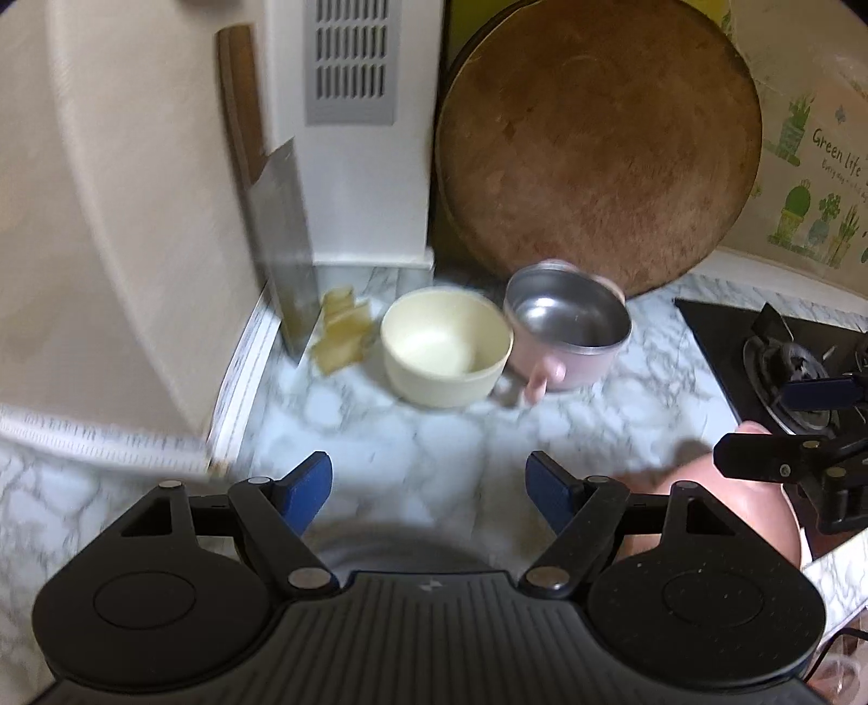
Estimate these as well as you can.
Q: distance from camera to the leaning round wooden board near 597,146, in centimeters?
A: 32.2 centimeters, roughly.
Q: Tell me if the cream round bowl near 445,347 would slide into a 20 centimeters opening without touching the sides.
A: Yes
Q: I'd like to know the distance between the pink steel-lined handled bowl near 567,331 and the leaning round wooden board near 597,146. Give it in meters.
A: They're about 0.191 meters apart.
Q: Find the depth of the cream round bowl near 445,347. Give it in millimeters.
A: 411 millimeters.
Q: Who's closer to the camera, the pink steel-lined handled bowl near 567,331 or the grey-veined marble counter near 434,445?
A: That would be the grey-veined marble counter.
